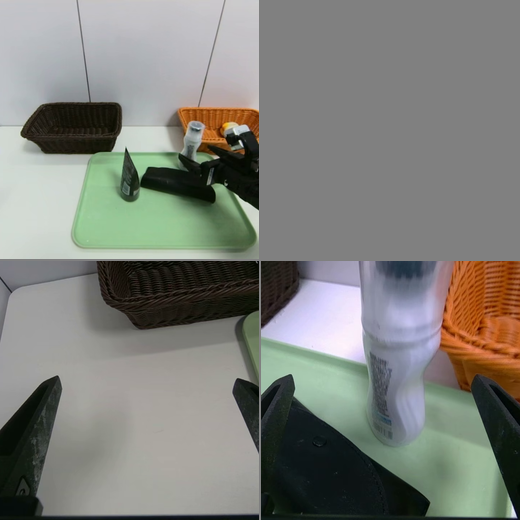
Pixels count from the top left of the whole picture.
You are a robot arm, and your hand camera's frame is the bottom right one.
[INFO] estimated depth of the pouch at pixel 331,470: 6 inches
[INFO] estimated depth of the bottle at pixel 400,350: 5 inches
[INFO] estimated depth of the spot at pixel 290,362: 10 inches
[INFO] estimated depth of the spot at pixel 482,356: 6 inches
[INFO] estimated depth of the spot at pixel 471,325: 10 inches
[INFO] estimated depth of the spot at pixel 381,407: 6 inches
